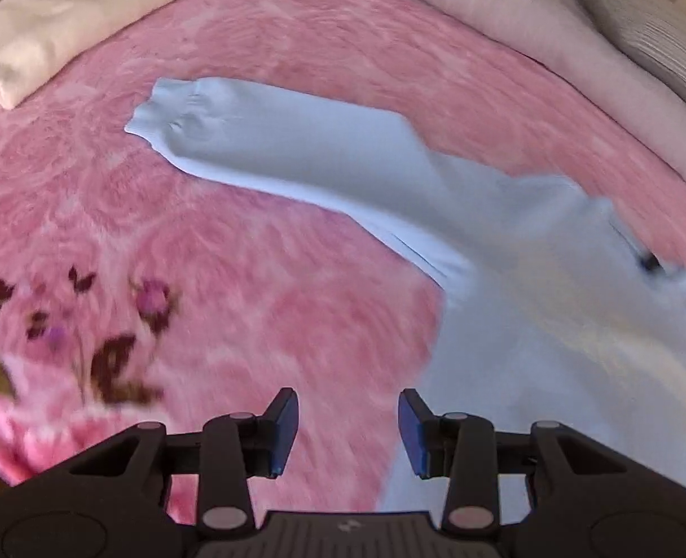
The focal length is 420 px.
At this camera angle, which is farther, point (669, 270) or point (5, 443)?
point (669, 270)

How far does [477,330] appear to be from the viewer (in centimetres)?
36.3

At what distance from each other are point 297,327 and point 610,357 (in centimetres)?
33.4

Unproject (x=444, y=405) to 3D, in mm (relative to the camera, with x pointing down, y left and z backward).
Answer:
(102, -82, -325)

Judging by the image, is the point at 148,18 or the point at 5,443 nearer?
the point at 5,443

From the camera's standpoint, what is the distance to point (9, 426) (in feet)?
0.762

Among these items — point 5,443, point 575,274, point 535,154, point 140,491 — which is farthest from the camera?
point 535,154

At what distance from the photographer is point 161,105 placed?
390 millimetres

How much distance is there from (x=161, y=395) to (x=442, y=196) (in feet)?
1.049

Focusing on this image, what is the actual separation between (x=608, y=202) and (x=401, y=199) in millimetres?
314

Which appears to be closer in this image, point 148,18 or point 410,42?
point 148,18

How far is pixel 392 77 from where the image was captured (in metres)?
0.492

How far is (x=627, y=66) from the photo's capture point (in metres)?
0.509

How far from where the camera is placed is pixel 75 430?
24.9 centimetres

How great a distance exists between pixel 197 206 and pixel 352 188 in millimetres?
141

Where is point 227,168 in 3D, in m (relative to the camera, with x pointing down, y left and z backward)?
(-0.103, 0.106, -0.370)

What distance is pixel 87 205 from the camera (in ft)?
1.078

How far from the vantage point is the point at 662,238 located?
49.0 centimetres

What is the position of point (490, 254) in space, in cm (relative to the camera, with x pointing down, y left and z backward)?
(-2.5, -14.8, -40.6)

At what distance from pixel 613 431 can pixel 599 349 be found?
3.56 inches

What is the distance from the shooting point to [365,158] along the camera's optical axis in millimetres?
406

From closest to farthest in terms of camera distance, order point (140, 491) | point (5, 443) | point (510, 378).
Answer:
point (140, 491)
point (5, 443)
point (510, 378)

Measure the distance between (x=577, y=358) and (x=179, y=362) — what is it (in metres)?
0.369
